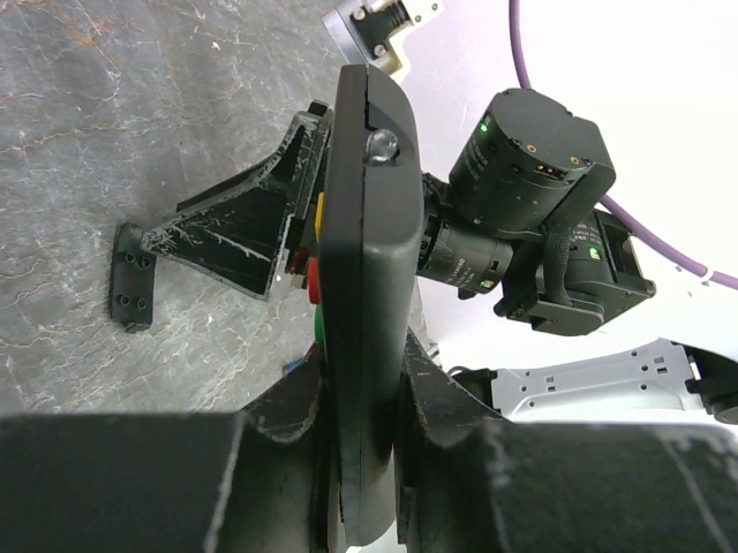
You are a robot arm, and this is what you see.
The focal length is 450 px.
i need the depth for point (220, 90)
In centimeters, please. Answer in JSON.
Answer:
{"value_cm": 37.3}
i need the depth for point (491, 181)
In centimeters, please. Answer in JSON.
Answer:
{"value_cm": 21.9}
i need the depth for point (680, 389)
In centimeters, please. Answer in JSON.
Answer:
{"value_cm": 40.9}
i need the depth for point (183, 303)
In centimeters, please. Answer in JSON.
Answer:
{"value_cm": 29.6}
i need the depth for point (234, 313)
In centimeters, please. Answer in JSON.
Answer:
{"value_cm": 34.2}
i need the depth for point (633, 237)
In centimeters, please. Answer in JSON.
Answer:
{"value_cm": 30.6}
